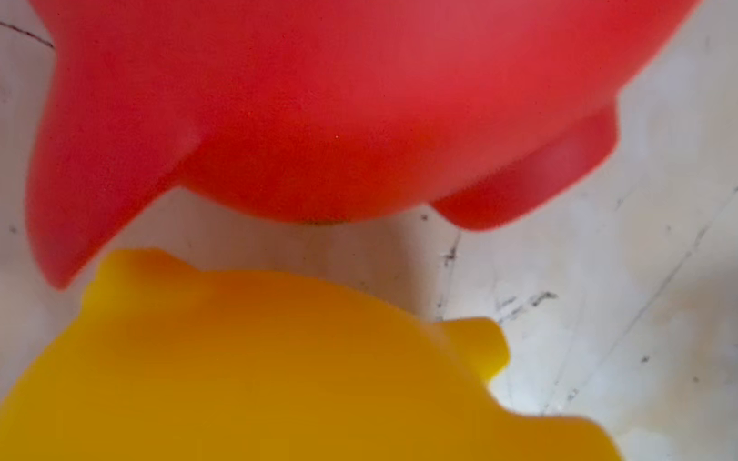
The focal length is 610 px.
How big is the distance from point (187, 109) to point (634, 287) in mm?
137

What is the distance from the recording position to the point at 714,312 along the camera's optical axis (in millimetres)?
175

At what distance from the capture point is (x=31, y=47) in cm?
13.4

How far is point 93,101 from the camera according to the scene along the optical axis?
6.6 centimetres

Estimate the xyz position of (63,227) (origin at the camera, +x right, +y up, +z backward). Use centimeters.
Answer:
(-3.7, 0.0, -6.8)

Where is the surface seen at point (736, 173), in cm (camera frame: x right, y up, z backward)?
(8.5, 1.3, -17.1)

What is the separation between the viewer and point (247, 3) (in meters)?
0.061

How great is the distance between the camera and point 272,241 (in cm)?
15.2

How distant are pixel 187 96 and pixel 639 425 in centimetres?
15.5

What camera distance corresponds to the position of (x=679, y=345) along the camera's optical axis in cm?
17.5

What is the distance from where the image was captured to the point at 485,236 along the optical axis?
0.162 metres

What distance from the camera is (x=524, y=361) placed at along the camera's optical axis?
0.168 metres

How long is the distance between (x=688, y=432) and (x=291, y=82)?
0.521 feet

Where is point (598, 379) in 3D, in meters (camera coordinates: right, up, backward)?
(0.056, -0.036, -0.173)

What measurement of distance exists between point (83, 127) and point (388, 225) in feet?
0.320

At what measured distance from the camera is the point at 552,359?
17.0 centimetres
